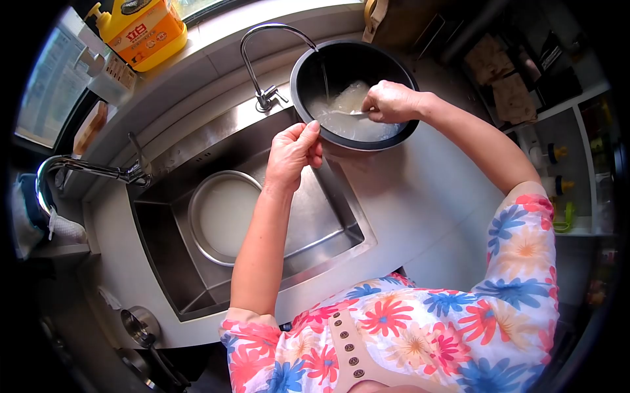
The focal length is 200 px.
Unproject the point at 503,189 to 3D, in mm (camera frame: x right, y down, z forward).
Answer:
(252, 0, 189)

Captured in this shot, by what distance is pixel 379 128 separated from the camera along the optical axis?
382mm

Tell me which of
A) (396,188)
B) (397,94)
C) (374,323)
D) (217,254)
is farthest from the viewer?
(217,254)

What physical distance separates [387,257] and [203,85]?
1.976 feet

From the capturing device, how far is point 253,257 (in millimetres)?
259

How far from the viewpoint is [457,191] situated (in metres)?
0.448

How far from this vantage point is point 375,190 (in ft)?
1.459

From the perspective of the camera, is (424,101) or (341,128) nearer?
(424,101)

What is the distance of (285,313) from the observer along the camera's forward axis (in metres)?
0.399

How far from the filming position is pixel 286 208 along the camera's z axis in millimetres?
288

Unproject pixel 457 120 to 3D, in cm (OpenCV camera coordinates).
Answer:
(18.2, -9.1, 20.7)

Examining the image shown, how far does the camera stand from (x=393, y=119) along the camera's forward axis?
27.5 centimetres

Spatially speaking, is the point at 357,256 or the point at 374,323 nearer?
the point at 374,323

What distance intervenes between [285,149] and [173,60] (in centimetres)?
34.7

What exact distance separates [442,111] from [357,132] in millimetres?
190

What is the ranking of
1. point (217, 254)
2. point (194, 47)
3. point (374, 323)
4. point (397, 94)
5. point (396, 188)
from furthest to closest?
1. point (217, 254)
2. point (396, 188)
3. point (194, 47)
4. point (397, 94)
5. point (374, 323)

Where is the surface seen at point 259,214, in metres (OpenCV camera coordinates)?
(-0.080, 0.034, 0.268)

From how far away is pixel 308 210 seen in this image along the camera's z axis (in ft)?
2.037

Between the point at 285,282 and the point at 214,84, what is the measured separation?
505 mm

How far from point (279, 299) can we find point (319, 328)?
0.196 metres

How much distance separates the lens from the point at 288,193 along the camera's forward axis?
28.5 centimetres

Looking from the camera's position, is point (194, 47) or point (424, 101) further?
point (194, 47)

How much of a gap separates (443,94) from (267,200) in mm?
593
